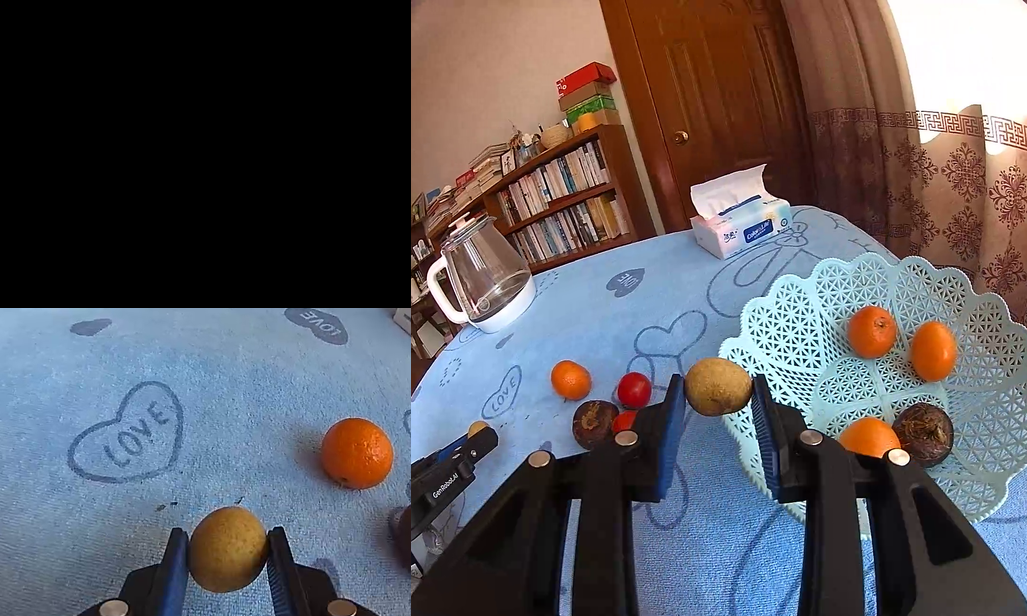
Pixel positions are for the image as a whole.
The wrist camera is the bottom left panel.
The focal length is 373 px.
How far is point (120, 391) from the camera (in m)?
0.224
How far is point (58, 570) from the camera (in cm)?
13.8
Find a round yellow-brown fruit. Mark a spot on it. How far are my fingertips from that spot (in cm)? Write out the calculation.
Where the fingertips would meet: at (226, 540), depth ~ 13.1 cm
Round yellow-brown fruit: at (227, 550), depth ~ 10.8 cm
Ahead = object depth - fingertip depth = 10.8 - 13.1 = -2.3 cm
Right of the fingertips ~ 0.0 cm
Down from the fingertips ~ -0.3 cm
Total distance = sqrt(ahead**2 + right**2 + down**2) = sqrt((-2.3)**2 + 0.0**2 + (-0.3)**2) = 2.3 cm
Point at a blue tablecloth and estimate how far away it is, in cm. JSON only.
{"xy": [49, 529], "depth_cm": 15.0}
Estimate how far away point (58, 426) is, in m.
0.195
